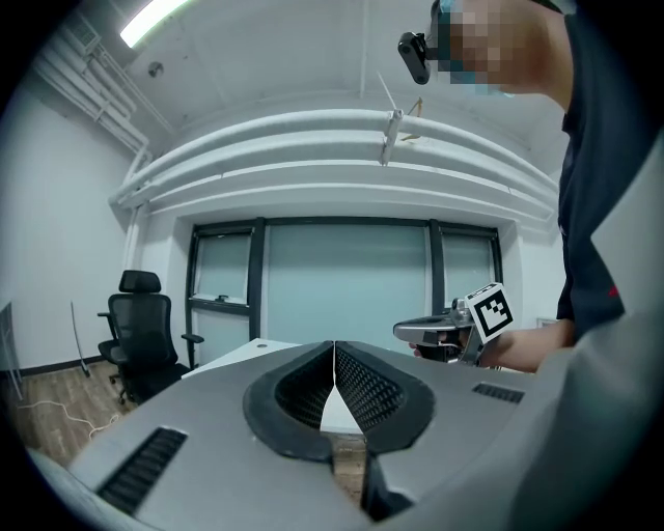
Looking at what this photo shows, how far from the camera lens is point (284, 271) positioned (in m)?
1.47

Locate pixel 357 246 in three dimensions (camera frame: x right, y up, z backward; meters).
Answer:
(0.232, 0.164, -1.460)

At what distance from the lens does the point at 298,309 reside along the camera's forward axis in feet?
4.64

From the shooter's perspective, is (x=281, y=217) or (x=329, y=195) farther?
(x=281, y=217)

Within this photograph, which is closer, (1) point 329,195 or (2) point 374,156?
(2) point 374,156

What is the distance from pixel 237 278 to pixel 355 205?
1.36 m

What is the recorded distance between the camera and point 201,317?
1435mm

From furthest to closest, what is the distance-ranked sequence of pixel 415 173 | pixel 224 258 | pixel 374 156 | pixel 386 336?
pixel 224 258
pixel 386 336
pixel 415 173
pixel 374 156

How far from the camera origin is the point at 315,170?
1.12 meters

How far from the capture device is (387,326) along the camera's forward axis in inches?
53.22

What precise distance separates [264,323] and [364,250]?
3.947 ft

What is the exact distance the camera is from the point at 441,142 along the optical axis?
2.581 ft

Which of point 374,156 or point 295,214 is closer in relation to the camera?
point 374,156

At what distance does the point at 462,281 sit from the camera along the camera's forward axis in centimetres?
135.0

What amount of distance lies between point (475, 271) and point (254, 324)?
2.33 m

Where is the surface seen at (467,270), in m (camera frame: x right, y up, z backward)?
(1.428, -0.070, -1.362)

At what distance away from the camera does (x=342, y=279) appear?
4.680ft

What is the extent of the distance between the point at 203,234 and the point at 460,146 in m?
2.57

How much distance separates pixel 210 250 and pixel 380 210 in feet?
6.12

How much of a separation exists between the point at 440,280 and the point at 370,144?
50.63 inches

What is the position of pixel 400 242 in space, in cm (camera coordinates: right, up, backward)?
(66.3, 20.9, -144.5)

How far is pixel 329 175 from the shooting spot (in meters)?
1.16

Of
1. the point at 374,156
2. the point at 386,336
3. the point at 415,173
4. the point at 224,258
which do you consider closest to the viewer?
the point at 374,156
